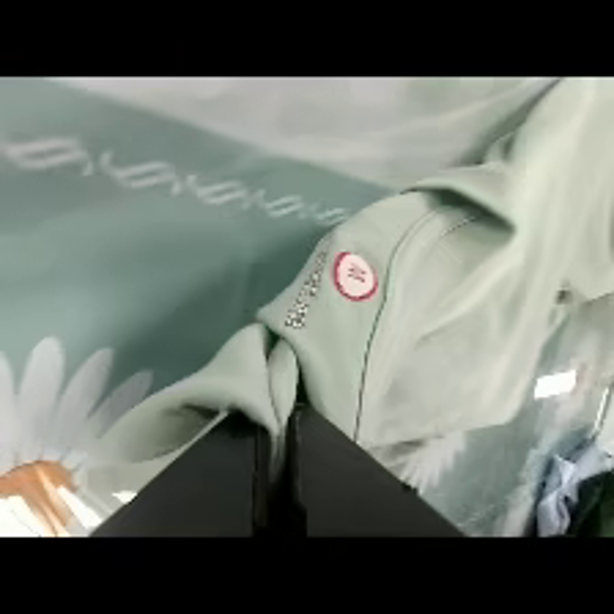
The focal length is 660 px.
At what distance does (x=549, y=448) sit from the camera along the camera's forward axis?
27.61 inches

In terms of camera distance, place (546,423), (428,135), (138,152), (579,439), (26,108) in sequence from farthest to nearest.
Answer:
(579,439)
(546,423)
(428,135)
(138,152)
(26,108)

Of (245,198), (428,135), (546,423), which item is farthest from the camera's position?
(546,423)

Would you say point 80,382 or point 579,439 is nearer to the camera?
point 80,382

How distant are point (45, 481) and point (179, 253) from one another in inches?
3.61

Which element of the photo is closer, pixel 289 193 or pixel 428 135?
pixel 289 193

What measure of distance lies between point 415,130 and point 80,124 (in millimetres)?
183

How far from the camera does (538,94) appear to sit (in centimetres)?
41.4

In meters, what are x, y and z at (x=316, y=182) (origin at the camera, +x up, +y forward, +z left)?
(0.058, 0.281, -0.013)

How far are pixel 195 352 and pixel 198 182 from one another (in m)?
0.068

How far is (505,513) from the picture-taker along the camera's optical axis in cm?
64.8

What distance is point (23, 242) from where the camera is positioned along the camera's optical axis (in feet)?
0.631

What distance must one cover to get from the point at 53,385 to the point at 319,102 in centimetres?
14.9

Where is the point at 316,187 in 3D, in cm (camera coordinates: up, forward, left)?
(5.6, 28.3, -1.3)

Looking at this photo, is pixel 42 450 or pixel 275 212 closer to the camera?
pixel 42 450

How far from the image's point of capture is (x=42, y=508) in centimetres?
22.7

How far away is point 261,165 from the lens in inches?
9.99

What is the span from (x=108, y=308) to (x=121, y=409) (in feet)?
0.135

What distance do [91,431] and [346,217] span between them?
14.8 centimetres

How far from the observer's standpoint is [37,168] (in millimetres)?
188

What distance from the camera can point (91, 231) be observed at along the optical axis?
208mm

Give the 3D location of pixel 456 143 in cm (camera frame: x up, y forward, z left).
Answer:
(9.4, 35.7, -9.3)

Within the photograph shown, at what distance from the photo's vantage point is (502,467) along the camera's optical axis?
1.965ft
